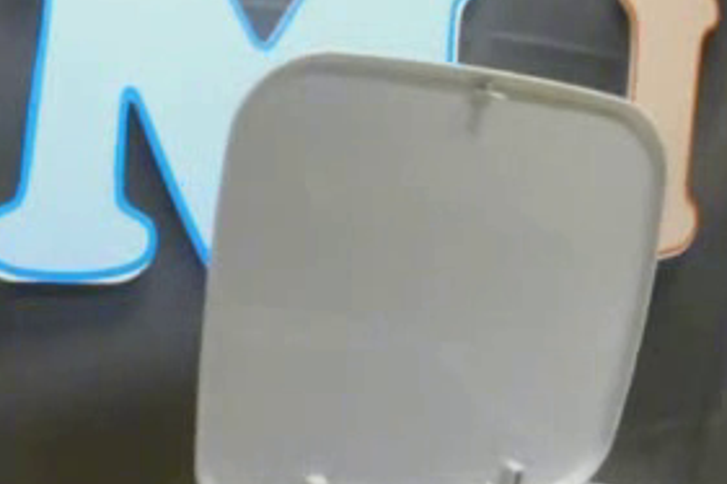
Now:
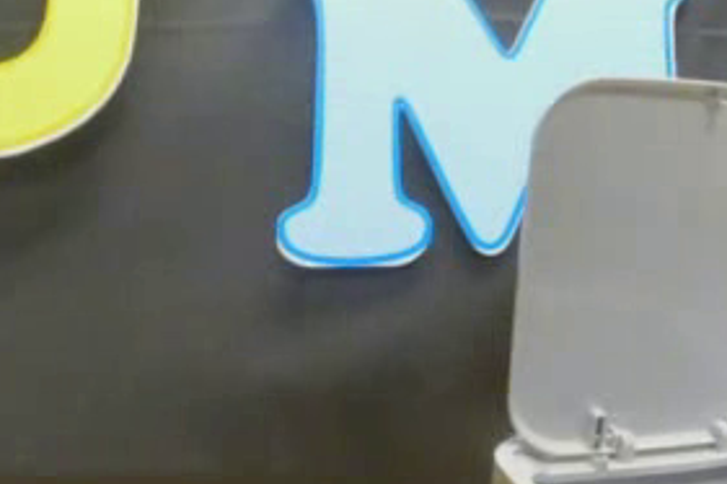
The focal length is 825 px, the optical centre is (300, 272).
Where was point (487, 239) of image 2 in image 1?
[208, 254]
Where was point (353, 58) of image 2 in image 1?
[80, 39]
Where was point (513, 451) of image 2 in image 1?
out of view
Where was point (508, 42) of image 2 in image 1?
[264, 32]
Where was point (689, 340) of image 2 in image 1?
[436, 389]
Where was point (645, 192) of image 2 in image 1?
[383, 201]
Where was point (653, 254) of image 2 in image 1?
[390, 281]
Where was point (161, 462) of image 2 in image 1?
out of view
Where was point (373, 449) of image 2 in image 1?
out of view
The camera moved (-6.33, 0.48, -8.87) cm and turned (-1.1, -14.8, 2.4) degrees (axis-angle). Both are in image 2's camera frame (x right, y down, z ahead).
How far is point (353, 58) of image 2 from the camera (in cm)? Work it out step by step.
In image 1: (80, 39)
Lens distortion: too large to triangulate
Depth by eye ≈ 66.9 cm
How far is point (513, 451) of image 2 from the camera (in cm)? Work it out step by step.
In image 1: out of view, so can't triangulate
Depth by eye ≈ 42.2 cm
